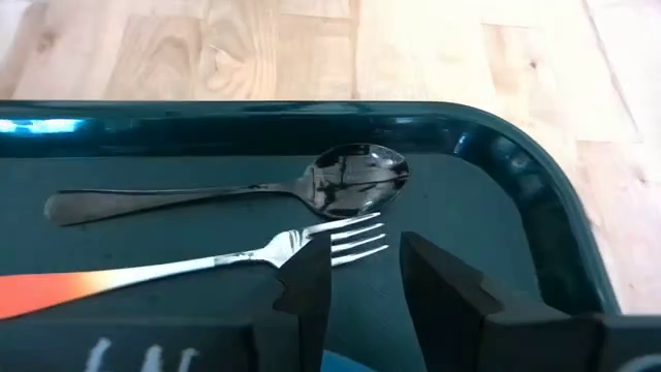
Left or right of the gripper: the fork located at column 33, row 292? left
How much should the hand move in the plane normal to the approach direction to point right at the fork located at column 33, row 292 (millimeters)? 138 millimeters left, then 36 millimeters down
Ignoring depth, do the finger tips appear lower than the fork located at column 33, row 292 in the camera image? no
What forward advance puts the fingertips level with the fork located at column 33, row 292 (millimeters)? 20 millimeters
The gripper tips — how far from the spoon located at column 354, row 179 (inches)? 2.5 inches
